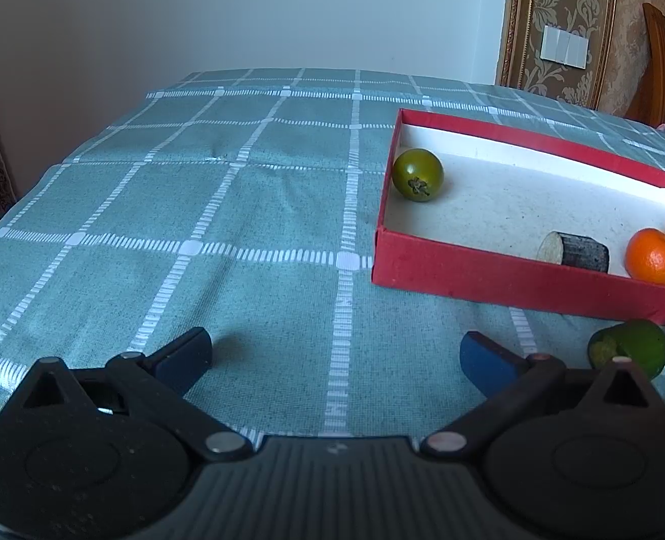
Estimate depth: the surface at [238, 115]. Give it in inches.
15
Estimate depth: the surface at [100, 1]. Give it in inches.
21
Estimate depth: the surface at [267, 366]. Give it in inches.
6
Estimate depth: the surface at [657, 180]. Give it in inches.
11
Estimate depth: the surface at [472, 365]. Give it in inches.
5
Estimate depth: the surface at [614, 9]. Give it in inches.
25
